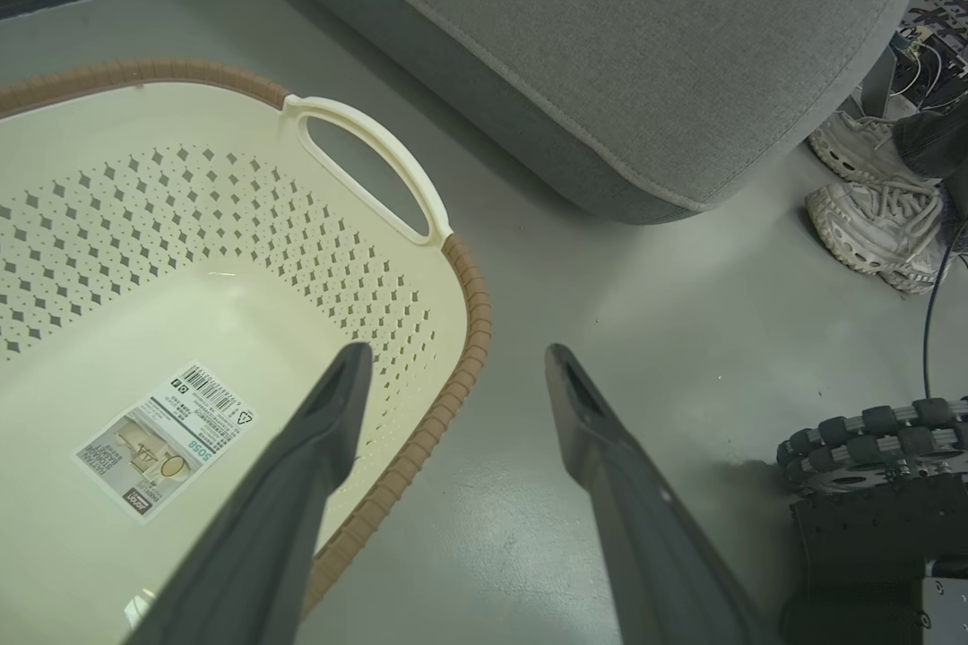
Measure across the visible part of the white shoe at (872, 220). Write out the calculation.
Physical size ≈ 14.2 cm
Edges: (867, 273), (876, 183)
Apparent size = √((876 − 867)² + (273 − 183)²) = 90 px
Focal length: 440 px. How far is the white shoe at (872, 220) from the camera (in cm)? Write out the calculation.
Depth = focal length × physical size ÷ apparent size = 440 × 14.2 ÷ 90 = 69.4 cm
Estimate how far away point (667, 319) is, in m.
0.475
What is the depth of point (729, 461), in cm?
41.5
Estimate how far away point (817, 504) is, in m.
0.357
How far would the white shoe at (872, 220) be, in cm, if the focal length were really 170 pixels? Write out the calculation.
Depth = focal length × physical size ÷ apparent size = 170 × 14.2 ÷ 90 = 26.8 cm
